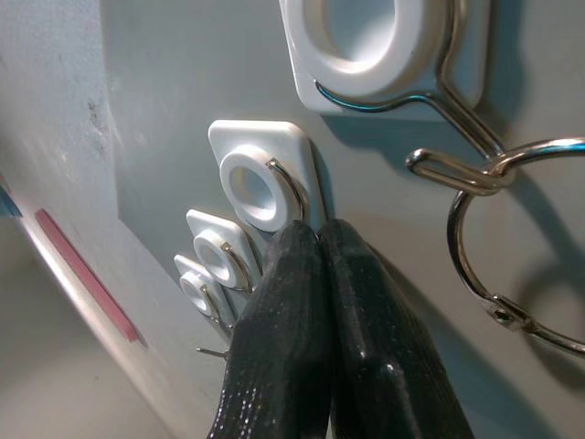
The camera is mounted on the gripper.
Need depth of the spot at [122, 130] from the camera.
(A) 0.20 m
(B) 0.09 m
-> (A) 0.20 m
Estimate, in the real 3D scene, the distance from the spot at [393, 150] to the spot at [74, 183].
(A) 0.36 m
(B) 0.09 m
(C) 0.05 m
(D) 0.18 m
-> (A) 0.36 m
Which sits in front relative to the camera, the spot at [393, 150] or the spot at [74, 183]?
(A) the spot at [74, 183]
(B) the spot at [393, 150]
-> (B) the spot at [393, 150]
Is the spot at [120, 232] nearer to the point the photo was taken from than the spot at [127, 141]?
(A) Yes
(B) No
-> (B) No
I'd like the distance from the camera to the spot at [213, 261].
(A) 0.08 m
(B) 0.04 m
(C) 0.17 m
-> (C) 0.17 m
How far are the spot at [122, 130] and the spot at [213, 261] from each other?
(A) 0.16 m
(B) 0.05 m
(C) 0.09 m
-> (C) 0.09 m
